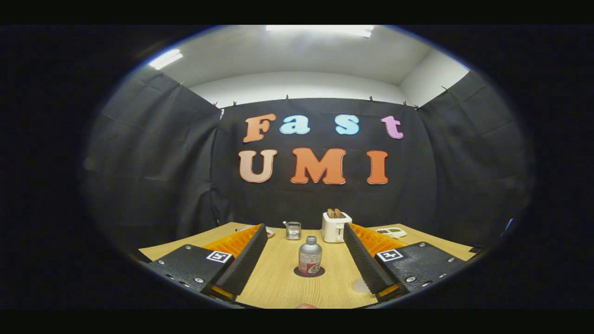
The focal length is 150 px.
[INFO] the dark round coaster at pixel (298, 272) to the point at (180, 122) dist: 140 cm.
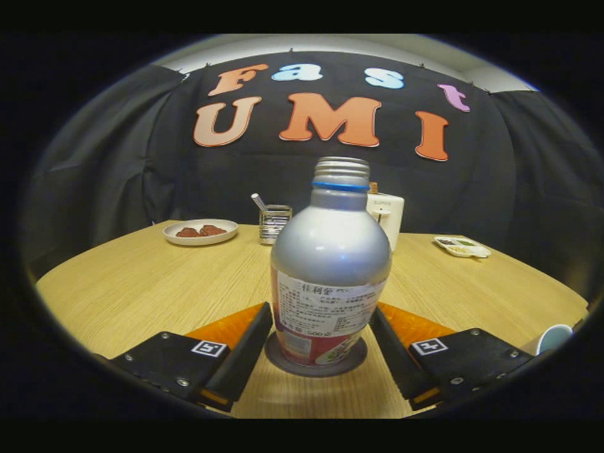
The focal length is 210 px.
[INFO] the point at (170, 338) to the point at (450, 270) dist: 47 cm.
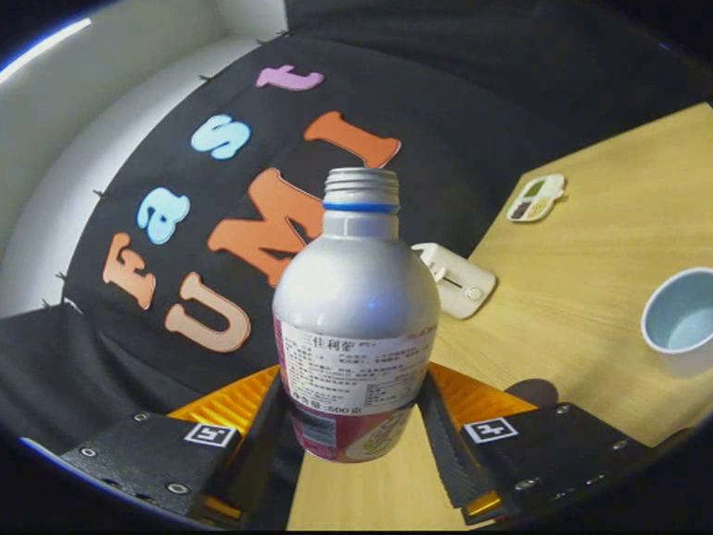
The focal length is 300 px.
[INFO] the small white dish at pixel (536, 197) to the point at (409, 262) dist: 56 cm.
